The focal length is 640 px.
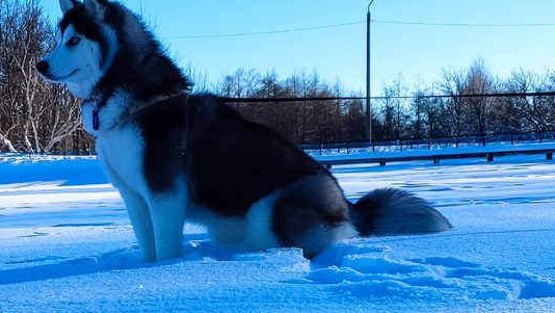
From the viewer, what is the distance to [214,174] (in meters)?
3.33

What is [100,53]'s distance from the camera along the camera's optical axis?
10.7 feet

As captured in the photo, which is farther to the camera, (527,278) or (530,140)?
(530,140)

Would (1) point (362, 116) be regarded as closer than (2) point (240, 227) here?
No

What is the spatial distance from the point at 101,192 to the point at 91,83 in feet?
27.0

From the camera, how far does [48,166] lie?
17.5 meters

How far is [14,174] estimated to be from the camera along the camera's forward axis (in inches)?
648

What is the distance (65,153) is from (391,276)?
23.0m

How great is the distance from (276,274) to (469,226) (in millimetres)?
2195

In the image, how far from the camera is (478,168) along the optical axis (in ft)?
57.2

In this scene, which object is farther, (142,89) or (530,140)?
(530,140)

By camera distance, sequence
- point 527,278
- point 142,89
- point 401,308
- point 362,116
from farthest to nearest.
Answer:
1. point 362,116
2. point 142,89
3. point 527,278
4. point 401,308

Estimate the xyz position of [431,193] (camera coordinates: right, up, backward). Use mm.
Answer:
(2017, -496, -8837)

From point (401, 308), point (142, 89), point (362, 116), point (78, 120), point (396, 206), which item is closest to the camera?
point (401, 308)

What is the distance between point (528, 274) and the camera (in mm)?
2608

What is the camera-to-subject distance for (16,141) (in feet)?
101

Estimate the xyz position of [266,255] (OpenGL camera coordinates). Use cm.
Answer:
(-6, -48, -313)

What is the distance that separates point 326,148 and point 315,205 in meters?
28.3

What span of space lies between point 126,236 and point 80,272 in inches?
65.9

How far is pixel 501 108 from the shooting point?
56.0 metres

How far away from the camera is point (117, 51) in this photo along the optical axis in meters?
3.30

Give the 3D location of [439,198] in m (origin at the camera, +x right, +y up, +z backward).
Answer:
(1.90, -0.50, -7.95)

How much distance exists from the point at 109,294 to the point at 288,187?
1294 millimetres
